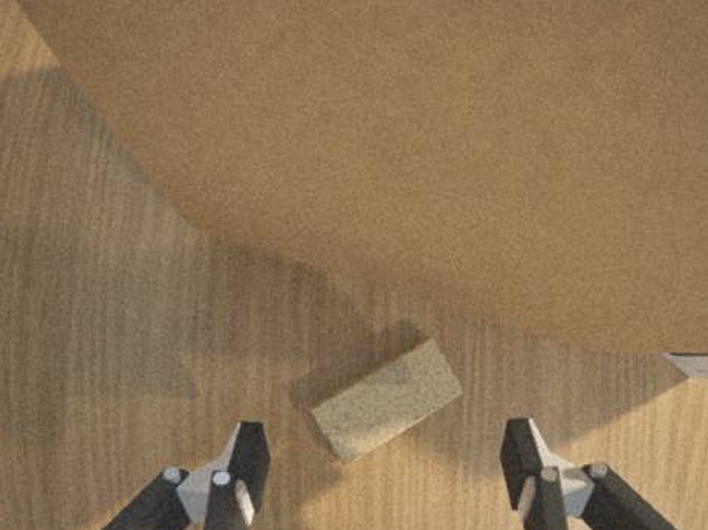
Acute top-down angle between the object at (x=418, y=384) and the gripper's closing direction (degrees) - 29°
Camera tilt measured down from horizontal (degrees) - 79°
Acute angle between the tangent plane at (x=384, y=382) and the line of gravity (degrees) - 90°
